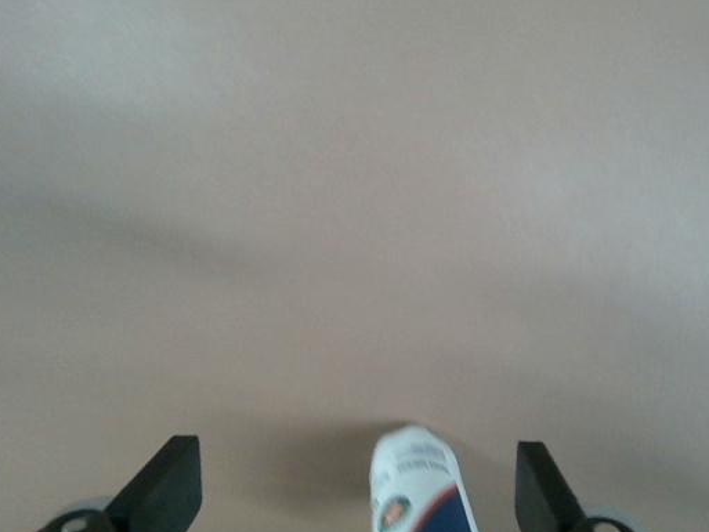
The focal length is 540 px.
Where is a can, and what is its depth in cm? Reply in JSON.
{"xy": [424, 528], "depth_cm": 32.5}
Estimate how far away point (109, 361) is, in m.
0.436
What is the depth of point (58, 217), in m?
0.413
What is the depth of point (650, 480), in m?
0.484
